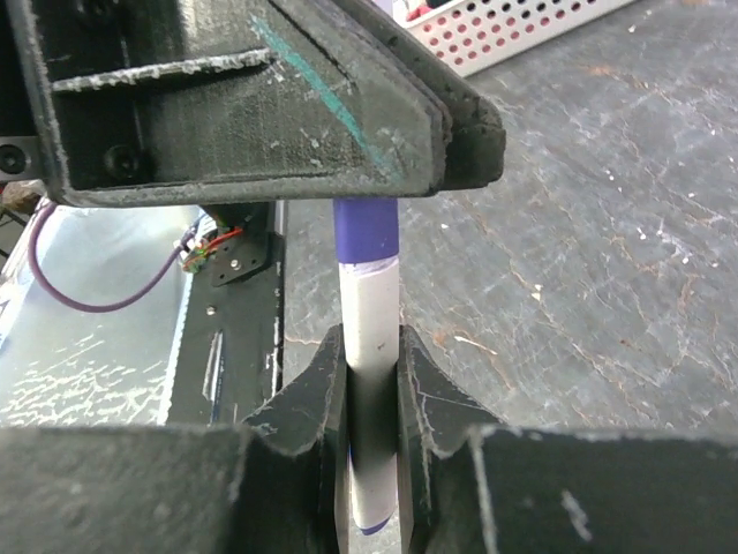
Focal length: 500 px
### Out of point x=50, y=337 and point x=76, y=132, which is closer in? Answer in a sentence.
Point x=76, y=132 is nearer the lens.

### Check which of point x=574, y=297 and point x=682, y=409 is farther from the camera. Answer in a sentence.
It's point x=574, y=297.

### depth from camera for point x=150, y=55
Report lengths in meters. Tell me briefly.
Somewhere near 0.100 m.

### What's the depth of point x=536, y=155 in this frame? Report lengths in meters. Tell me briefly.
Somewhere near 0.413 m.

